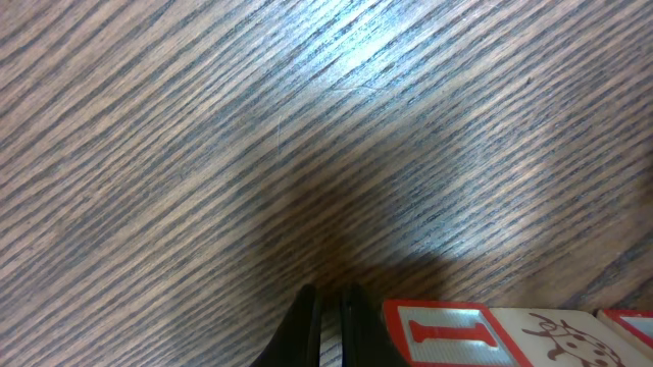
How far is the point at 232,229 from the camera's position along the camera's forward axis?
0.315 ft

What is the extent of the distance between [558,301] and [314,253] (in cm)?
7.1

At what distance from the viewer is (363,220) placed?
0.09m

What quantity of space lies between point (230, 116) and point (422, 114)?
0.171 feet

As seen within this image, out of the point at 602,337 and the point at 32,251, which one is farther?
the point at 32,251

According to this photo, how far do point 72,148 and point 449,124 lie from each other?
106 millimetres

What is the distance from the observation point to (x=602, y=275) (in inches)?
3.58

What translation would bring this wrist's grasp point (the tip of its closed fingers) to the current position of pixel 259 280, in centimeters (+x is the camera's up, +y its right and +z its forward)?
(0.5, -1.9, 0.2)

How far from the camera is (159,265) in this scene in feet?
0.33

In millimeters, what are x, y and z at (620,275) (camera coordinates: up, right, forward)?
(-25, 81, 91)

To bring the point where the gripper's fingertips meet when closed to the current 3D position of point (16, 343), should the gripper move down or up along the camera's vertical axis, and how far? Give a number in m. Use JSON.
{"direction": "down", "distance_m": 0.018}

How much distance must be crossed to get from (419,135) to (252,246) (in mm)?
56

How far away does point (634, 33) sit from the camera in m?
0.08

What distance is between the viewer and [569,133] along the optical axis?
0.09 meters

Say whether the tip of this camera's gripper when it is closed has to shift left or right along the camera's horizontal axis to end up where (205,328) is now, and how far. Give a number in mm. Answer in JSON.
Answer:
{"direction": "left", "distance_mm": 37}

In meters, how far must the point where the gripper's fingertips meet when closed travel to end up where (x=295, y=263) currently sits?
0.01

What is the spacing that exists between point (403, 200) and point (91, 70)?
9.4cm

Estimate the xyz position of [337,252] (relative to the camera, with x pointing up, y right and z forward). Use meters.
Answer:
(-0.019, 0.003, 0.095)

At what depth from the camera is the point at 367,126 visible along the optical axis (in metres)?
0.09

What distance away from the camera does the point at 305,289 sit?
0.290 ft

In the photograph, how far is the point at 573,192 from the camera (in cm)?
8.8

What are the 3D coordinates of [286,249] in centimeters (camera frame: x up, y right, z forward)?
(-1.9, -1.2, 9.6)

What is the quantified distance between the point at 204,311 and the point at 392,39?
0.10 meters
